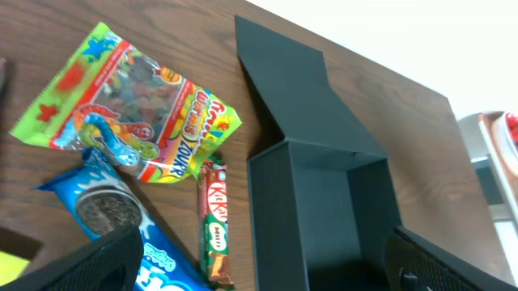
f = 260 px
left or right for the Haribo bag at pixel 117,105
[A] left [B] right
A
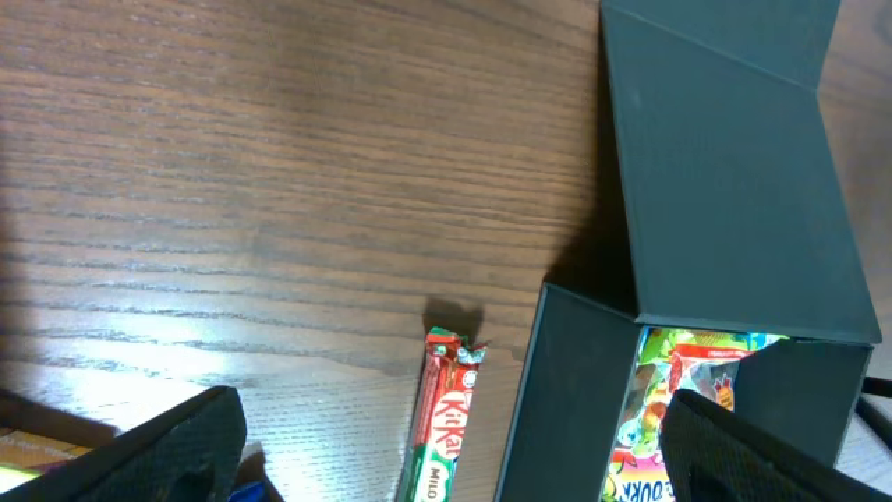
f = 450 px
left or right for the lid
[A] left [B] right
B
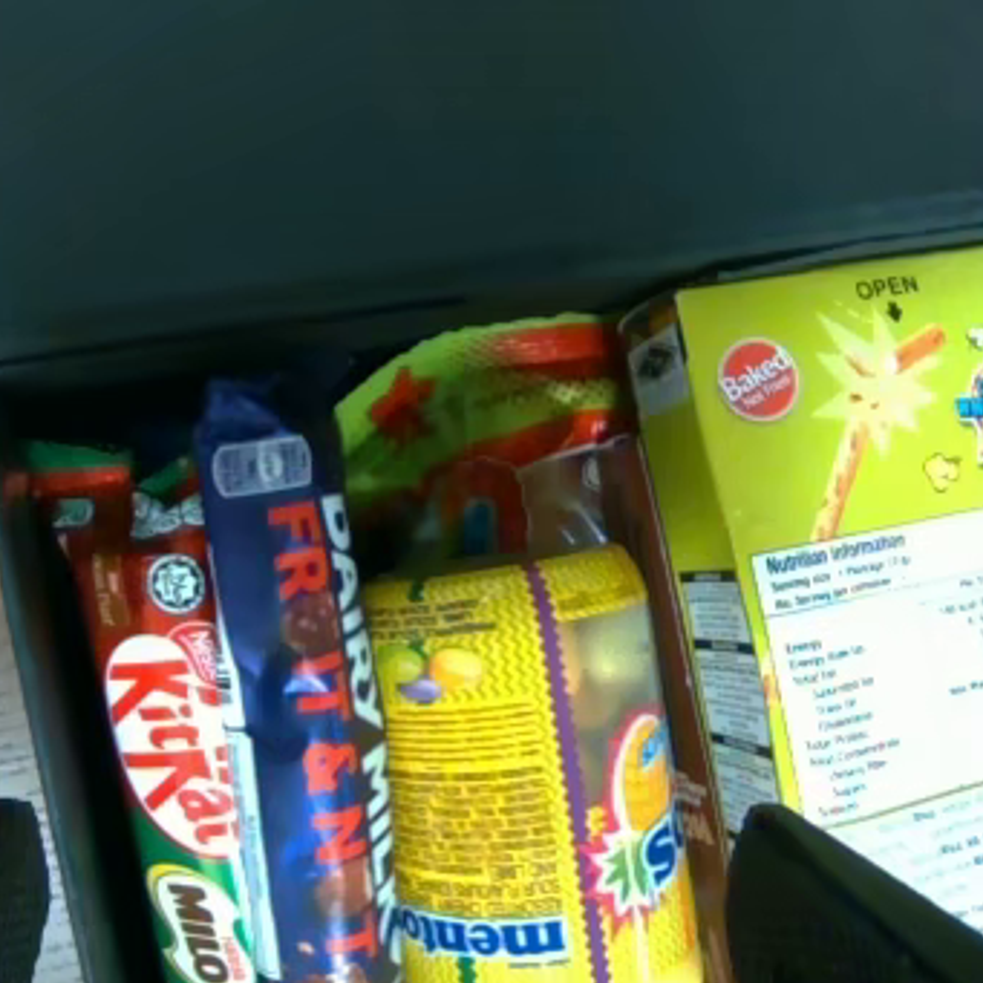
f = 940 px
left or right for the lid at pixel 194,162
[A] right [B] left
B
